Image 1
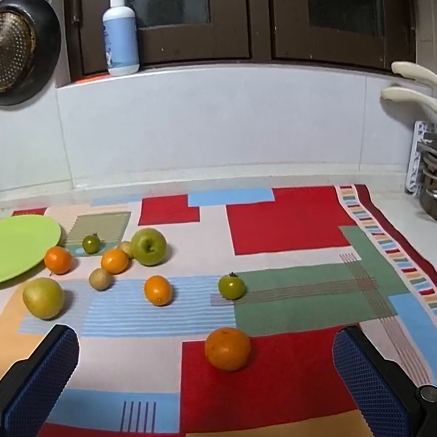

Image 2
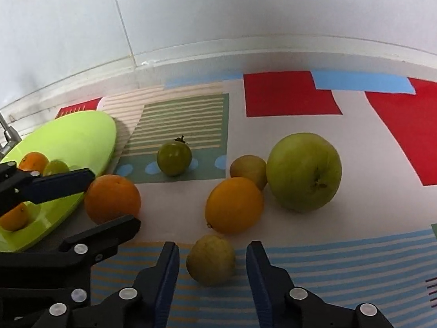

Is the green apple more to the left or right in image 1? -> left
